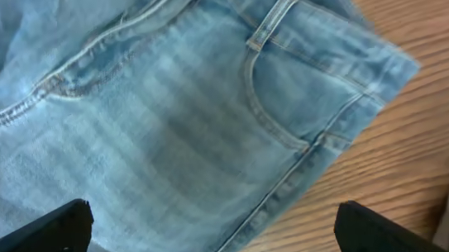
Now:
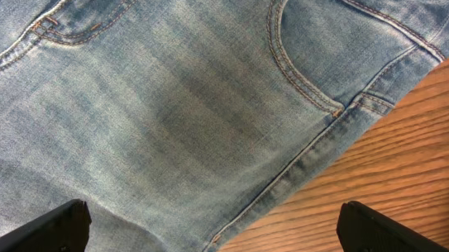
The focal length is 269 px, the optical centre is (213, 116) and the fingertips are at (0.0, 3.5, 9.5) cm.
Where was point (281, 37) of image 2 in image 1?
[253, 87]
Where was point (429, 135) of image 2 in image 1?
[386, 166]
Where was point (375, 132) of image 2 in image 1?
[340, 165]
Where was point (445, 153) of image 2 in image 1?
[401, 182]
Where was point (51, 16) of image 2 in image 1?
[59, 75]
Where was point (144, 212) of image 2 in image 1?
[134, 247]
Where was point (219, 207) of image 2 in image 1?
[205, 240]
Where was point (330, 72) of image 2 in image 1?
[294, 115]
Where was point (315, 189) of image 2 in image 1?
[291, 219]
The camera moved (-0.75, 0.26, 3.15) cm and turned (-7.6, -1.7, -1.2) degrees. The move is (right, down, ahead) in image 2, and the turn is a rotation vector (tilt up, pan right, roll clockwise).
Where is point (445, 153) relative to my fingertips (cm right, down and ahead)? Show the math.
Match in image 1: (401, 182)
Lens distortion: small
Without the rotation = (401, 182) rotated by (7.6, 1.7, 1.2) degrees = (407, 150)
Shift in x = 407 - 445 = -38 px
Pixels from centre = 407 - 213 = 194 px
Depth = (focal length × move right - pixels from centre × move ahead) / shift = (269 × (-0.75) - 194 × 3.15) / (-38) = (-201.75 - 611.1) / (-38) = -812.85 / (-38) = 21.4 cm
Right of the camera ≈ 18.7 cm
Down from the camera ≈ 3.0 cm
From the fingertips = (right, down, depth) - fingertips = (18.7, 3.0, 21.4) - (0.0, 3.5, 9.5) = (18.7, -0.5, 11.9) cm
Would closing now pinch that exact spot? no
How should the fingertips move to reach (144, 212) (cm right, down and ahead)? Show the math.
Match in image 1: (134, 247)
Lens distortion: small
Without the rotation = (134, 247) rotated by (7.6, 1.7, 1.2) degrees = (144, 203)
Shift in y = 203 - 212 = -9 px, too small to triangulate
Estimated depth ≈ 22.3 cm
Right of the camera = (x - centre x) × depth / focal length = (144 - 213) × 22.3 / 269 = -5.7 cm
Down from the camera = (y - centre y) × depth / focal length = (212 - 116) × 22.3 / 269 = 8.0 cm
From the fingertips = (right, down, depth) - fingertips = (-5.7, 8.0, 22.3) - (0.0, 3.5, 9.5) = (-5.7, 4.5, 12.8) cm
Would closing now pinch that exact spot? no
